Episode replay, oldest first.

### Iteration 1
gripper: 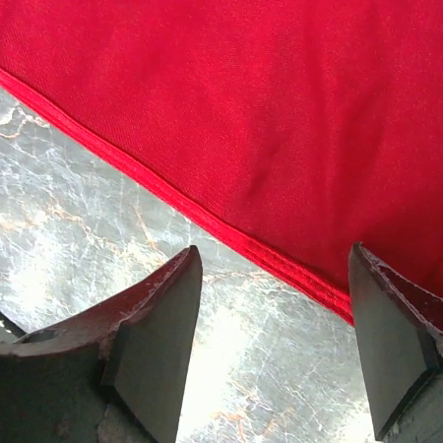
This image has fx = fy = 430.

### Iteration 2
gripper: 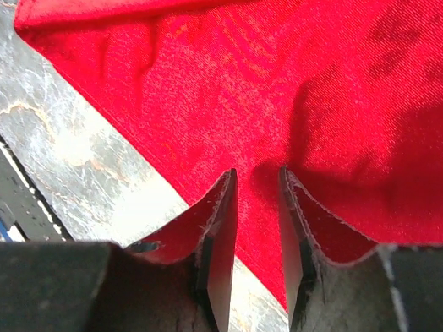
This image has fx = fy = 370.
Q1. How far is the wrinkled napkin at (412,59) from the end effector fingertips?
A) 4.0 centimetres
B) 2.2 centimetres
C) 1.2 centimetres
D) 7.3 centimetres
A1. D

